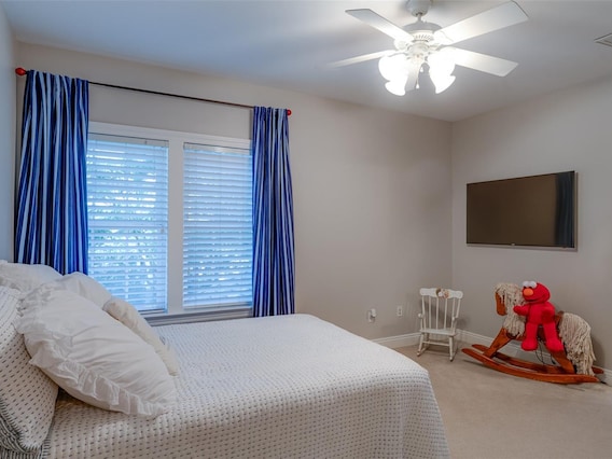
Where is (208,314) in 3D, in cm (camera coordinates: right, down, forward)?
(-84, 73, 346)

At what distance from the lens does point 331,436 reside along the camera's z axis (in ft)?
5.29

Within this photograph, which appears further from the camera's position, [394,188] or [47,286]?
[394,188]

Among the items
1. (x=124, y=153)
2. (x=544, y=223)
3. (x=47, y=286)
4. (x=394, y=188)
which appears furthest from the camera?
(x=394, y=188)

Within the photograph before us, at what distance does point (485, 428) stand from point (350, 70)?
279cm

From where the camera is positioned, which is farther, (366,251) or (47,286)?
(366,251)

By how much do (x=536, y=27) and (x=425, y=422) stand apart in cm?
245

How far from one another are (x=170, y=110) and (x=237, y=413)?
2611 mm

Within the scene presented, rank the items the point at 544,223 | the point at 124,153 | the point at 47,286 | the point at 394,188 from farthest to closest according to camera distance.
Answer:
the point at 394,188 → the point at 544,223 → the point at 124,153 → the point at 47,286

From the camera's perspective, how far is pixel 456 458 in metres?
2.20

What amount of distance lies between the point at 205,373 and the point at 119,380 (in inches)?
19.6

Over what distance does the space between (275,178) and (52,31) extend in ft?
6.17

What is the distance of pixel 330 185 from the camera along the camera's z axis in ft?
13.1

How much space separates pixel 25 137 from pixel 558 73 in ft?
13.4

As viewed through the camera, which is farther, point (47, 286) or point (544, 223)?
point (544, 223)

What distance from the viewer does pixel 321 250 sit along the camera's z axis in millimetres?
3937

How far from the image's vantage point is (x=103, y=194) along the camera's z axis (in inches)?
121

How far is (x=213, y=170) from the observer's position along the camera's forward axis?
11.4 feet

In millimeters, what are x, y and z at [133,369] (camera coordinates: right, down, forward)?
(-604, 488, 1409)

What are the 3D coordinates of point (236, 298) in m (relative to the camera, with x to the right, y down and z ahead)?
(-0.61, 0.62, 3.54)

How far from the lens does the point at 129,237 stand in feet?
10.4

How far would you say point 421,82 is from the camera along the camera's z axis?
3506 mm

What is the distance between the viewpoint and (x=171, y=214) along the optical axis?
3.30m
